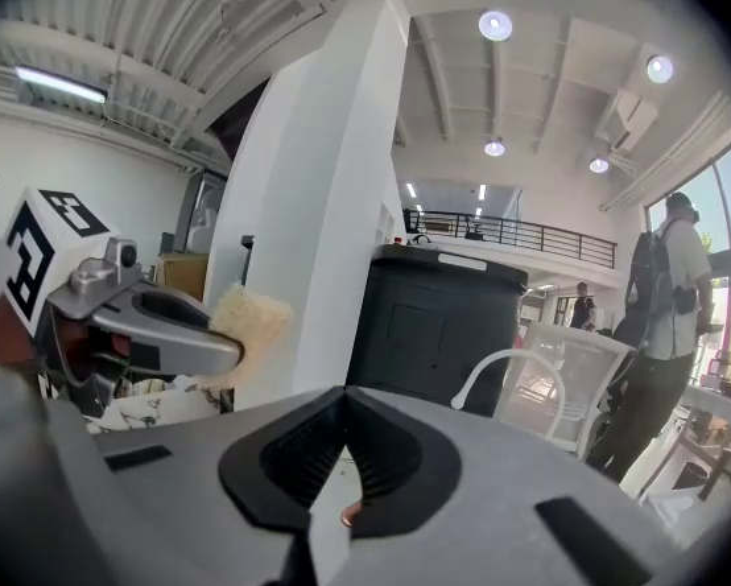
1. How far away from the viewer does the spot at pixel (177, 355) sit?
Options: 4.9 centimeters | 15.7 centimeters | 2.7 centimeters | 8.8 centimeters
8.8 centimeters
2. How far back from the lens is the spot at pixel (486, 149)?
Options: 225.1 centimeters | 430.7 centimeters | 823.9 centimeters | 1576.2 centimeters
430.7 centimeters
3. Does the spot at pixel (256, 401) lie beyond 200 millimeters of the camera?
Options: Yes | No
Yes
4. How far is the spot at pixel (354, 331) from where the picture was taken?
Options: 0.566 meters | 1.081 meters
0.566 meters
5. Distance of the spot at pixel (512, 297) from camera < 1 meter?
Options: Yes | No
Yes
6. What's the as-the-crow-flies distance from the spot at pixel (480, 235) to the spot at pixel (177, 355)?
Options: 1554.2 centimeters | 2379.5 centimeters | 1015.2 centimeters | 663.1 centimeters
663.1 centimeters
